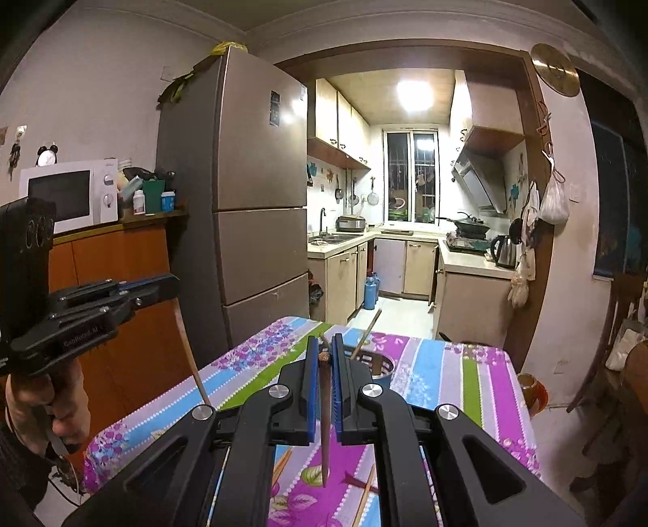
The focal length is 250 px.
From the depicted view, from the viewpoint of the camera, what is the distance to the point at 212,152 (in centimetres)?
75.7

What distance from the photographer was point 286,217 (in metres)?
1.117

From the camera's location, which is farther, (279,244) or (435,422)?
(279,244)

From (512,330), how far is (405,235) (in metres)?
1.887

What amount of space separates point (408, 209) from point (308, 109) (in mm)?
2102

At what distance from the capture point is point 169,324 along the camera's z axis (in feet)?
2.951

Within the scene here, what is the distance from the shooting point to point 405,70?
4.849ft

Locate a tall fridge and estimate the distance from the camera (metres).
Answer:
[259,202], 0.953 metres

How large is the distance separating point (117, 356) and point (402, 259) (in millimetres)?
2859

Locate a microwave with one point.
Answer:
(69, 194)

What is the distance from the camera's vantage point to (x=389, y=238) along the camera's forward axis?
2.925 metres

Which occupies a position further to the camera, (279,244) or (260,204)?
(279,244)

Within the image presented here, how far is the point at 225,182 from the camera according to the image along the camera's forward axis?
0.789 metres

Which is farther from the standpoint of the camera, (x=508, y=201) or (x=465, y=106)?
(x=508, y=201)

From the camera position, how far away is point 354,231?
10.187ft

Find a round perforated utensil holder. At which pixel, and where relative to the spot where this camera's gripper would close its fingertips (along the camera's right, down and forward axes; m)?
(382, 367), offset (0.104, 0.121, 0.278)

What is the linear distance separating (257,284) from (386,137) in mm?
3090

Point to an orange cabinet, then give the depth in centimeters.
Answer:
(125, 253), 69.2 centimeters

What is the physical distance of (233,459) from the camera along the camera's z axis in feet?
0.160

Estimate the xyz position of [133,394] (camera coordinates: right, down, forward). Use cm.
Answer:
(-77.5, 48.3, 71.5)

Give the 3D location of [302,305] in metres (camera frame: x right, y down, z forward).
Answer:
(-0.108, 0.156, 1.338)
